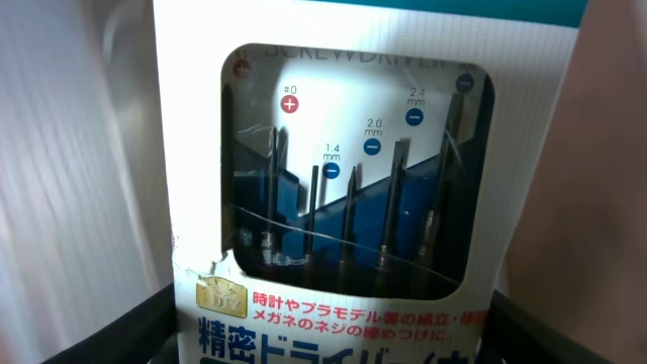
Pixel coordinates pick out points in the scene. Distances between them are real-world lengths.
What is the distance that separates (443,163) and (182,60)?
2.14 inches

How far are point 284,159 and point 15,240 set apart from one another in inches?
8.66

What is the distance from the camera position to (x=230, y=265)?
0.07 metres

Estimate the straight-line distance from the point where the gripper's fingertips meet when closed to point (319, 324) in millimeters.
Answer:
24

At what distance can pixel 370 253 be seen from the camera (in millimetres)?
72

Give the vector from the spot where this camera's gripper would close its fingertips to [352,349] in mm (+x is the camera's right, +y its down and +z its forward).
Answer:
(7, 3, -22)

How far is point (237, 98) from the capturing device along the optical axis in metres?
0.07

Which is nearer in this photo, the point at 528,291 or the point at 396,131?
the point at 396,131

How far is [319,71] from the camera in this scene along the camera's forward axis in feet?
0.21

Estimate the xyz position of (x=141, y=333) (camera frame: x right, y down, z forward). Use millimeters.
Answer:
(-37, 31, 66)

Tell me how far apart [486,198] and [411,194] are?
0.01 m

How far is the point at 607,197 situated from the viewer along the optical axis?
277 mm

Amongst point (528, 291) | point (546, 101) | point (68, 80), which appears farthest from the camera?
point (528, 291)

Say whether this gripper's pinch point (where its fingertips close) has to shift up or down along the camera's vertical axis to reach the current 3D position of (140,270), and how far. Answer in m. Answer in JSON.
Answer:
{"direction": "down", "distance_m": 0.023}

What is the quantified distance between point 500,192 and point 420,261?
0.02 metres

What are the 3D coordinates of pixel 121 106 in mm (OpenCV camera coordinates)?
(-124, -47, 204)

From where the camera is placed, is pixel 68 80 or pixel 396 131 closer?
pixel 396 131

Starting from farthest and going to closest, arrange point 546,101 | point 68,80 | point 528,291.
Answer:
point 528,291
point 68,80
point 546,101

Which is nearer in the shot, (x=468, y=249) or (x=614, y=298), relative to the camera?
(x=468, y=249)

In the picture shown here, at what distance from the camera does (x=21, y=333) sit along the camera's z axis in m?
0.20

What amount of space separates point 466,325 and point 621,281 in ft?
1.05

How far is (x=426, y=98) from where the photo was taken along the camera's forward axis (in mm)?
65

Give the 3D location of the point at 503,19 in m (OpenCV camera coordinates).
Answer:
(0.032, -0.028, 0.056)

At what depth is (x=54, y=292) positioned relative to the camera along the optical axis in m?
0.20

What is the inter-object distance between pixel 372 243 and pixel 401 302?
0.01 metres

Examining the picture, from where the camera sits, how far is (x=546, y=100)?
0.06 meters

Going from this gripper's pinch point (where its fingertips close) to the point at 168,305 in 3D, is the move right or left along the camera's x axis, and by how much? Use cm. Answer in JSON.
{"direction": "left", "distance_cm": 3.5}
